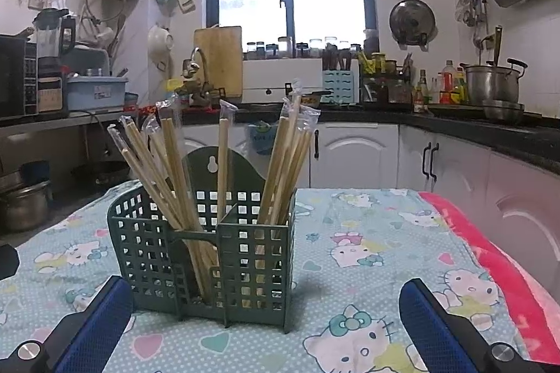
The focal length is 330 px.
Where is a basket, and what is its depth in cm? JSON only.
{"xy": [252, 277], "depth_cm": 29.1}
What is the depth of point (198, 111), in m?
1.535
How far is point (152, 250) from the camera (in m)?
0.302
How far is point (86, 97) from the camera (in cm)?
122.7
